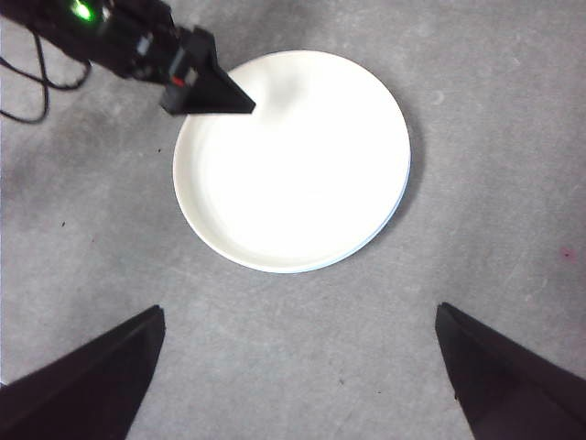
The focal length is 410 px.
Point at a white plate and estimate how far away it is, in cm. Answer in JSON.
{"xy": [286, 187], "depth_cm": 37.2}
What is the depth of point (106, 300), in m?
0.382
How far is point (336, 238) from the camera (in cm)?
34.6
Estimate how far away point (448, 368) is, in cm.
11.4
